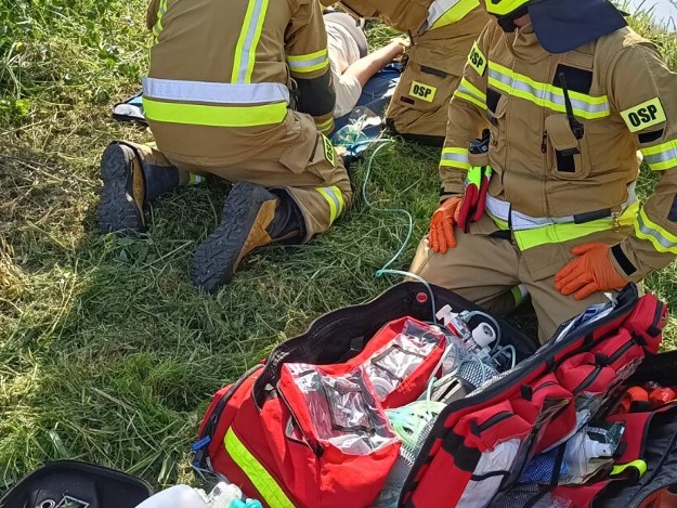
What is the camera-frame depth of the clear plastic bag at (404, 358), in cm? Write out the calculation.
Edges: (440, 331), (377, 394)
Real span parallel to the image plane ≈ 30.6 cm
Apparent span = √((440 - 377)² + (394 - 331)²) = 89 px
Focal length ≈ 890 px
Depth = focal length · real span / apparent span = 890 · 30.6 / 89 = 306.0 cm
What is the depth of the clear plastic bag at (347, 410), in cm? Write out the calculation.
Edges: (281, 374), (397, 443)
Real span parallel to the image plane ≈ 41.9 cm
Apparent span = √((397 - 281)² + (443 - 374)²) = 135 px
Depth = focal length · real span / apparent span = 890 · 41.9 / 135 = 276.2 cm
